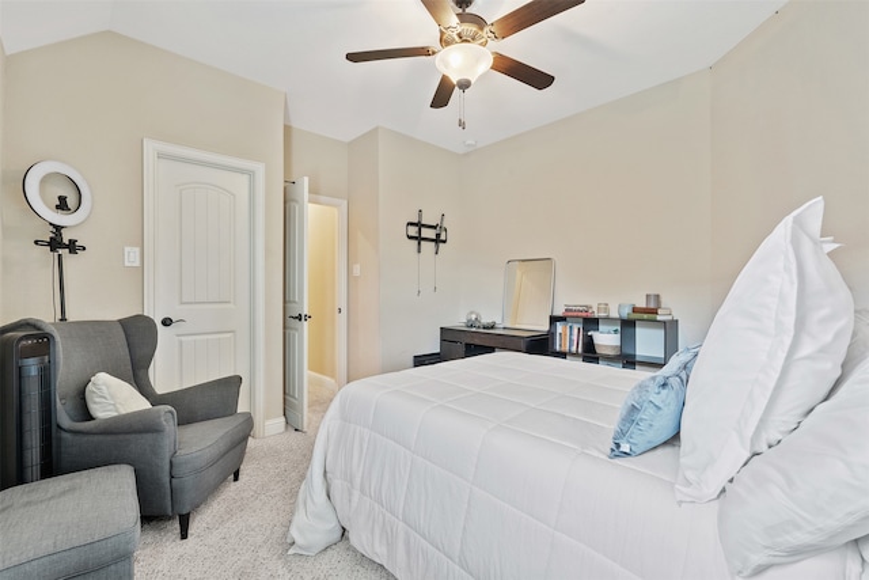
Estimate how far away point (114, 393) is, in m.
1.78
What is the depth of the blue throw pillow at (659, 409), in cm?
102.9
